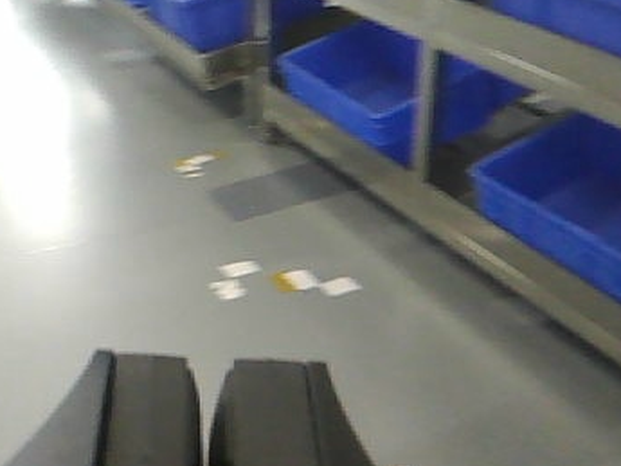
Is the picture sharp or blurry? Somewhat blurry
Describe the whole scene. A gripper with two dark fingers points over a smooth grey floor. Small white and yellowish pieces lie scattered on the floor, and a rack holding blue plastic bins runs along the right side. A bright glare shows on the floor at the left.
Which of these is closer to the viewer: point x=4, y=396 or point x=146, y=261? Point x=4, y=396.
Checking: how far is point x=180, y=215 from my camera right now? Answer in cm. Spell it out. Two hundred five centimetres.
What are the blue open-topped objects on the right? Plastic bins
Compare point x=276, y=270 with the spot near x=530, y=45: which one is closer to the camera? The spot near x=530, y=45.
